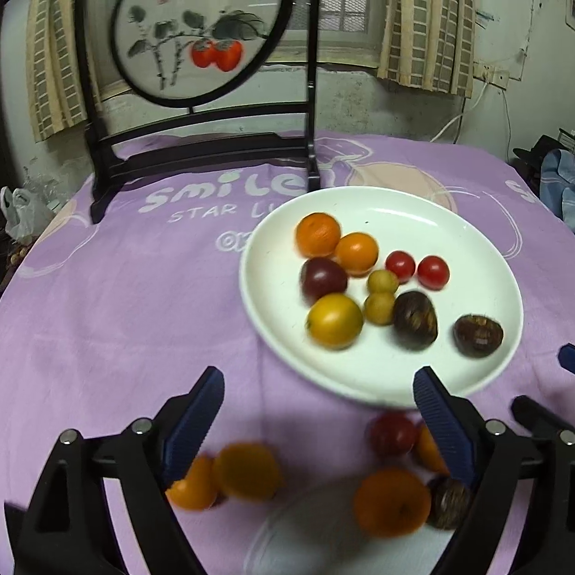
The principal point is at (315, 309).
**Question:** Measured from the camera, what are the coordinates of the dark plum along x right, y down, z forward? Please use cm.
**Answer:** (0.4, -1.0, 21.0)

**Question:** xyz of the chestnut relative to the camera, in cm, axes x right, y down, z forward.
**Answer:** (7.9, 12.6, 12.1)

